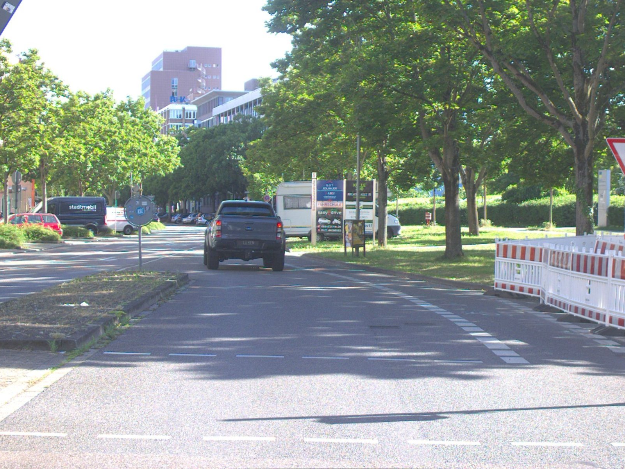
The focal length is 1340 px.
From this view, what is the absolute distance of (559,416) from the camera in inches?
403

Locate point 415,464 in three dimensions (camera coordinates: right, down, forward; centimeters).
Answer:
(63, 139, 813)

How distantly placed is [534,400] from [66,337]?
17.5 ft

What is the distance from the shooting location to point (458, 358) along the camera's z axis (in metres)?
14.1

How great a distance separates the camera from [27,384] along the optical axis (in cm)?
1147

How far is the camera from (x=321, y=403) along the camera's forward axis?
1077 centimetres

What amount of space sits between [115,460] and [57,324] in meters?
7.31

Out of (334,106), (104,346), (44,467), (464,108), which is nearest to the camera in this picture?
(44,467)

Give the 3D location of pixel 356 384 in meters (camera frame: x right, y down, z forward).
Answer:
(0.39, 1.33, 11.91)

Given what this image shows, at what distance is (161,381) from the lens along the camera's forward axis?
1181 cm

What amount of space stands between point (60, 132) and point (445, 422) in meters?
58.5

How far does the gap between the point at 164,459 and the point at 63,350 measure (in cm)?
593

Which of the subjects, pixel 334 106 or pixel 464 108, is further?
pixel 334 106

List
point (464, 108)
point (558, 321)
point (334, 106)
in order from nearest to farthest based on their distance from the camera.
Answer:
point (558, 321)
point (464, 108)
point (334, 106)

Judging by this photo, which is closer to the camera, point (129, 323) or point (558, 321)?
point (129, 323)

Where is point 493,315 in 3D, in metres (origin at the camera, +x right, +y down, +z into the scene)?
(2.67, 1.19, 19.62)

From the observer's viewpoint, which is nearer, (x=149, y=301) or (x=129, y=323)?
(x=129, y=323)

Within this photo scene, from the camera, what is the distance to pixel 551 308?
71.0 feet

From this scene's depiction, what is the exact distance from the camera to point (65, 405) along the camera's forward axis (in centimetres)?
1016

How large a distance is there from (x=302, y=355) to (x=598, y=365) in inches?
120

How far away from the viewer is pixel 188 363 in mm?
13240

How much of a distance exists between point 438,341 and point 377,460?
7804 millimetres

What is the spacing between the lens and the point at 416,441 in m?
8.99
